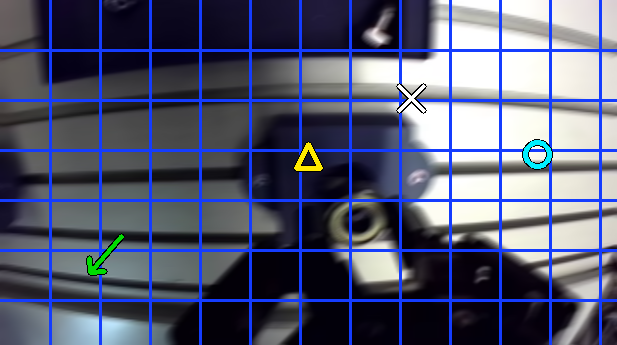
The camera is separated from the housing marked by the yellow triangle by 18.7 cm.
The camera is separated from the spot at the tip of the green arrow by 25.8 cm.
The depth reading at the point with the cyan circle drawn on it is 21.4 cm.
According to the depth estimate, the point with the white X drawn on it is 20.2 cm from the camera.
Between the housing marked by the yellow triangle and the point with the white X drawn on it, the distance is 7.5 cm.
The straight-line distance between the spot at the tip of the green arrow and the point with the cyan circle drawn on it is 37.0 cm.
